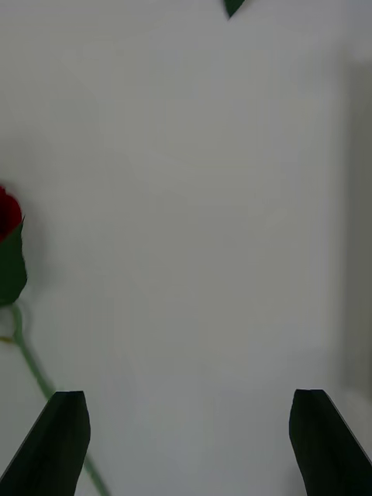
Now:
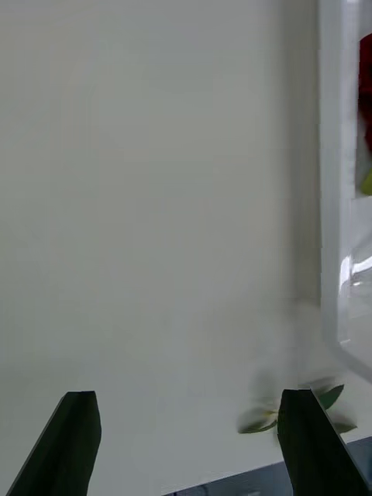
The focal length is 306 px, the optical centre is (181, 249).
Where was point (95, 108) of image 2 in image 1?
[178, 161]
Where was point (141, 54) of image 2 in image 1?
[225, 125]
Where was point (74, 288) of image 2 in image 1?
[116, 319]
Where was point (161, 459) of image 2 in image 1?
out of view
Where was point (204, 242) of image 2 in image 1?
[253, 300]
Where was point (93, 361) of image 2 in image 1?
[113, 405]
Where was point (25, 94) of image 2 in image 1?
[124, 141]
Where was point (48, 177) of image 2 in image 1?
[123, 209]
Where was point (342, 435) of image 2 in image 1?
out of view
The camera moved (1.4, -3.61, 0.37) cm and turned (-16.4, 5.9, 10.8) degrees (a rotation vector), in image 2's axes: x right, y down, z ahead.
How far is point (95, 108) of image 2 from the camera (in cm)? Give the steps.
Same point in image 1: (178, 161)
Lens distortion: small
With the camera's turn undone = (178, 161) rotated by (16.4, -5.9, -10.8) degrees = (116, 59)
Shift in y = 59 - 108 = -49 px
Pixels from centre = 59 - 249 = -190 px
Depth = (focal length * move down - pixels from centre * move ahead) / shift = (306 * (-3.61) - (-190) * 0.37) / (-49) = (-1104.66 - (-70.3)) / (-49) = -1034.36 / (-49) = 21.1 cm
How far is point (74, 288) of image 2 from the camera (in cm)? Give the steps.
Same point in image 1: (116, 319)
Lens distortion: small
With the camera's turn undone = (116, 319) rotated by (16.4, -5.9, -10.8) degrees = (91, 245)
Shift in y = 245 - 288 = -43 px
Pixels from centre = 245 - 249 = -4 px
Depth = (focal length * move down - pixels from centre * move ahead) / shift = (306 * (-3.61) - (-4) * 0.37) / (-43) = (-1104.66 - (-1.48)) / (-43) = -1103.18 / (-43) = 25.7 cm
